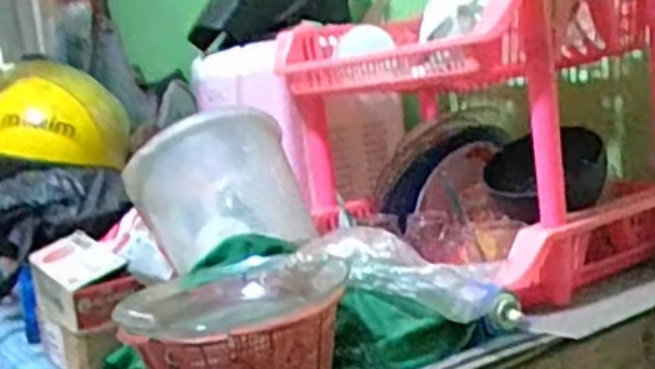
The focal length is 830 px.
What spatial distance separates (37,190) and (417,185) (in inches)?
19.25

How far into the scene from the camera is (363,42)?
1.03 m

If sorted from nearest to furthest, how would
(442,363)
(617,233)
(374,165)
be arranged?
1. (442,363)
2. (617,233)
3. (374,165)

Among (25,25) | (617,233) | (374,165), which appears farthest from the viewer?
(25,25)

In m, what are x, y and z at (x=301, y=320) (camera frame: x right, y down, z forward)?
(-0.021, 0.111, 0.673)

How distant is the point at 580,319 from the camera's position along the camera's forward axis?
85.5cm

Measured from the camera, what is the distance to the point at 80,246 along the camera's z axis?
973 millimetres

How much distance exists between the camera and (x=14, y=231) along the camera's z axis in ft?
3.36

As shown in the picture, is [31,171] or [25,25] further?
[25,25]

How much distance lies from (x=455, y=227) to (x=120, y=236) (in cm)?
41.8

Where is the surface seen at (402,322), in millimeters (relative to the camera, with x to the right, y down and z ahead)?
(74, 136, 812)

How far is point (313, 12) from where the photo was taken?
127.7 centimetres

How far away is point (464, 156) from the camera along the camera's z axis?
3.591 ft

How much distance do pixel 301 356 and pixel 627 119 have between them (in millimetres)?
632

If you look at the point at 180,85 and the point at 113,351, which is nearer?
the point at 113,351

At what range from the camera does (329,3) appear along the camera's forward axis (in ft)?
4.22

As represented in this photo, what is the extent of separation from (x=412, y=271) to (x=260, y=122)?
0.34 meters

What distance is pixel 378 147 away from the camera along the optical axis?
4.124ft

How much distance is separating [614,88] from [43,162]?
2.448ft

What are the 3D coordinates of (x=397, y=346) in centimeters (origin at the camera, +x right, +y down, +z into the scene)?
(6.5, 15.0, 76.4)

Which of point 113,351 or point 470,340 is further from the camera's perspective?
point 113,351

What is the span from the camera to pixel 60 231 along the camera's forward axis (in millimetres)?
1022

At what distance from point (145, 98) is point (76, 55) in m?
0.18
